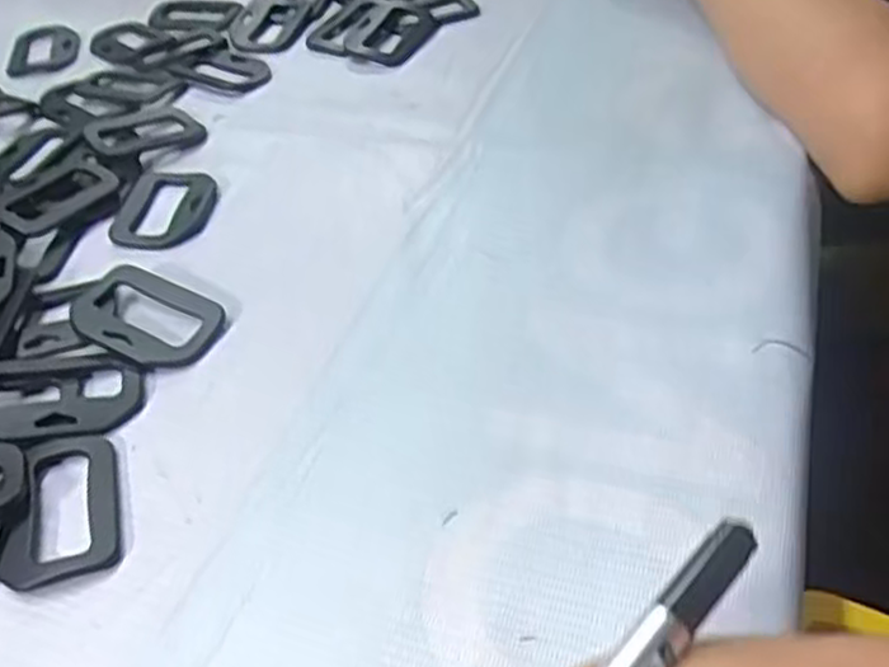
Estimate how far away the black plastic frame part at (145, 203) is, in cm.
44.8
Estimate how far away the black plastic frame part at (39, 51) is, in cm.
59.6
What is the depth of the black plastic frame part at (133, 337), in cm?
38.0
